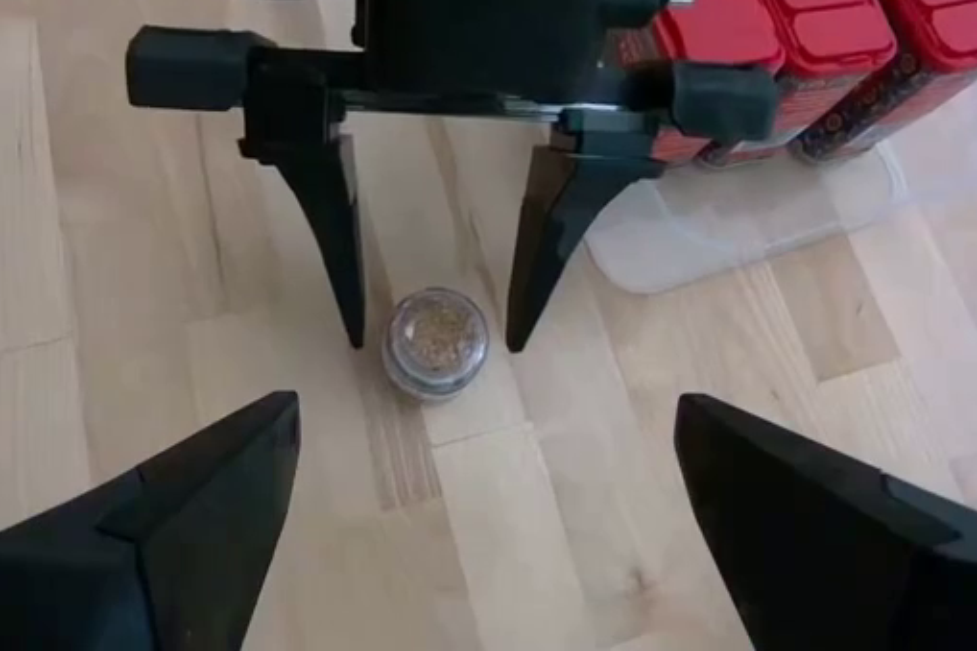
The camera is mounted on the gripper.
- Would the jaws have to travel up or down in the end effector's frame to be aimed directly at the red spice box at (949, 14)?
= up
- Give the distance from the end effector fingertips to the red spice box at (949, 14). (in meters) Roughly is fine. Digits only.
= 0.28
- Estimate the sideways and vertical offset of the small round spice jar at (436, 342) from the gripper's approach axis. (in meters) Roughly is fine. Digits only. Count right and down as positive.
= (-0.01, 0.04)
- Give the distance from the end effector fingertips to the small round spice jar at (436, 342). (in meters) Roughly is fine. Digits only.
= 0.12
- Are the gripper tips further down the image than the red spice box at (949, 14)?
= yes
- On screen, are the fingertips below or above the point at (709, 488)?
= above
